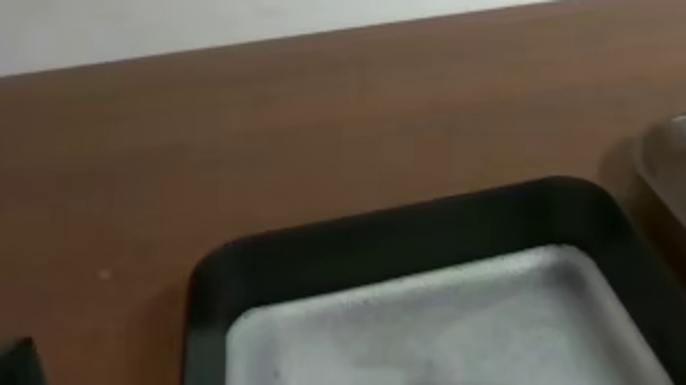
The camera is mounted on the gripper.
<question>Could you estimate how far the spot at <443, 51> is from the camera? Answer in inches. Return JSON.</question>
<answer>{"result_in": 22.1}</answer>
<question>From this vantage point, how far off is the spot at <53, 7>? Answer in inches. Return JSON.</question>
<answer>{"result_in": 23.8}</answer>
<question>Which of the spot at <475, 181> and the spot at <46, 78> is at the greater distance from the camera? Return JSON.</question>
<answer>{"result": "spot at <46, 78>"}</answer>
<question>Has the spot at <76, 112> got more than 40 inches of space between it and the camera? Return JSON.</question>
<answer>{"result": false}</answer>
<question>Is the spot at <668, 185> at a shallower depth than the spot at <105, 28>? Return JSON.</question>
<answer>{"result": true}</answer>
